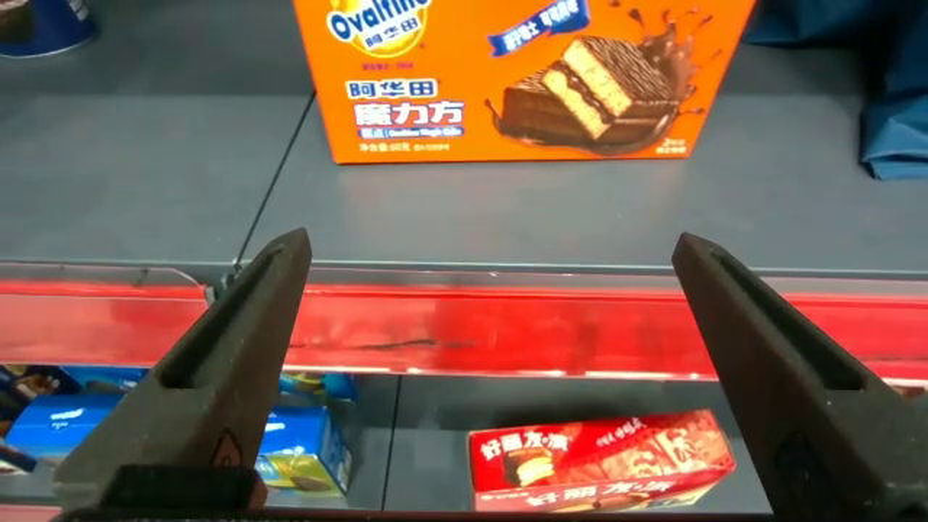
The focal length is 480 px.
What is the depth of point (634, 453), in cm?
46.1
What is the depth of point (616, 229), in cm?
22.0
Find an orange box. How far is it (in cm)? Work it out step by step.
Location: (474, 80)
Opposite edges: (315, 81), (719, 81)
Size in pixels = 719 − 315 = 404 px
Actual size ≈ 18.7 cm
Depth = focal length × actual size ÷ size in pixels = 480 × 18.7 ÷ 404 = 22.2 cm
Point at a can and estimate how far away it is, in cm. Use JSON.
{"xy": [47, 26], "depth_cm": 32.8}
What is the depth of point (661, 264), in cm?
20.5
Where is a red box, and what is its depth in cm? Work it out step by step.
Location: (632, 463)
Opposite edges: (473, 477), (732, 454)
Size in pixels = √((732 − 473)² + (477 − 454)²) = 260 px
Actual size ≈ 25.1 cm
Depth = focal length × actual size ÷ size in pixels = 480 × 25.1 ÷ 260 = 46.3 cm
